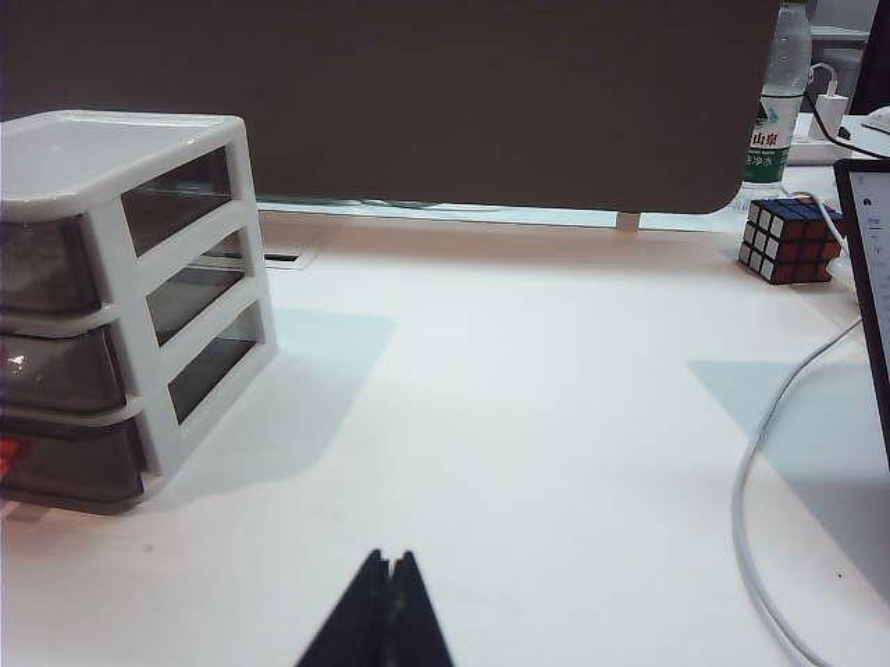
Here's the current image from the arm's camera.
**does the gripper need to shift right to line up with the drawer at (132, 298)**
Nope.

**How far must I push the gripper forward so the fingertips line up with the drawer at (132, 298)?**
Around 0.187 meters.

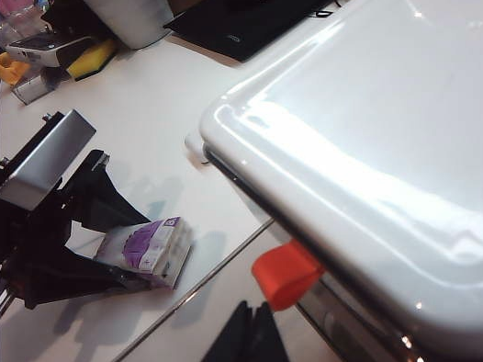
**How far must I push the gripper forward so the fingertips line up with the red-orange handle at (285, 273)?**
Around 0.025 meters.

